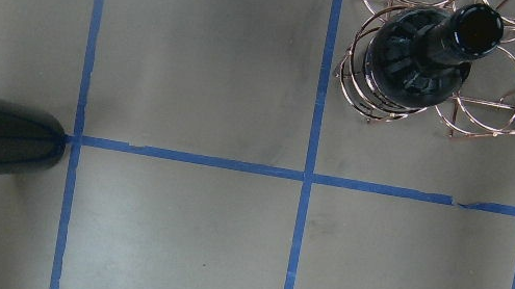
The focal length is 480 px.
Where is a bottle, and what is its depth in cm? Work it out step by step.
Position in the image: (420, 52)
Edges: (395, 17), (465, 78)
Size in pixels = sqrt((465 - 395)^2 + (78 - 17)^2) = 93 px
Real size ≈ 6.6 cm
Distance = focal length * real size / size in pixels = 480 * 6.6 / 93 = 34.1 cm
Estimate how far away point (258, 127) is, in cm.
50.3
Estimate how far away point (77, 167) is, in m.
0.505
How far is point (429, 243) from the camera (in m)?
0.509
